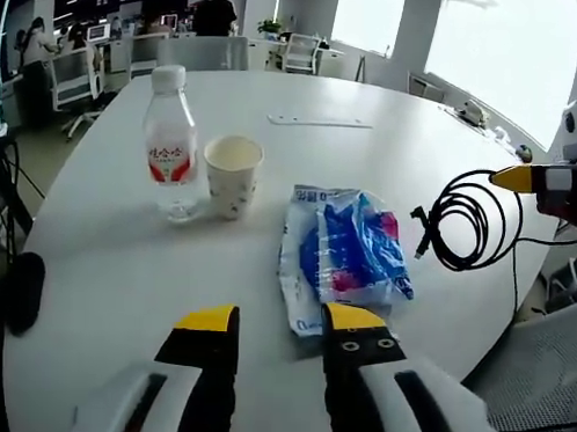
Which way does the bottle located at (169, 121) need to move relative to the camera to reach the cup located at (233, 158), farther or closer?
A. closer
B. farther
B
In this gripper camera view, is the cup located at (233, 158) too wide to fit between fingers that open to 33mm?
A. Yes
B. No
A
